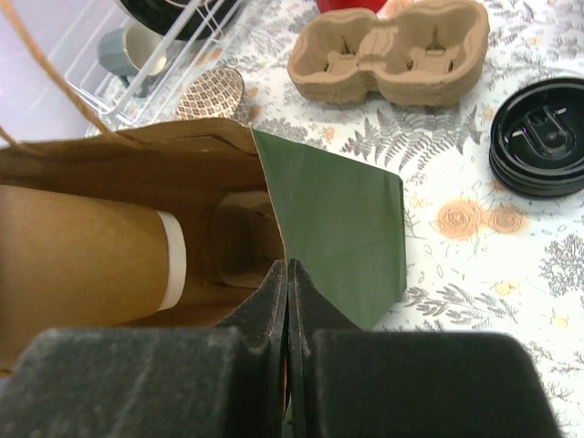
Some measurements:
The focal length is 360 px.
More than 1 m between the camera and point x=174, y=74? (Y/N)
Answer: N
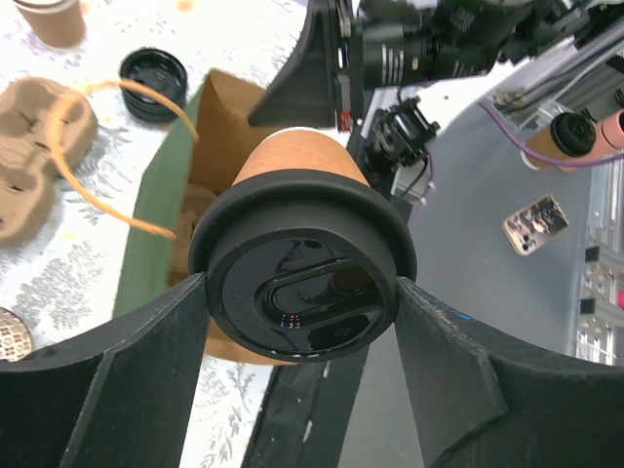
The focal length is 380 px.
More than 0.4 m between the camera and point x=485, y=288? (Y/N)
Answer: Y
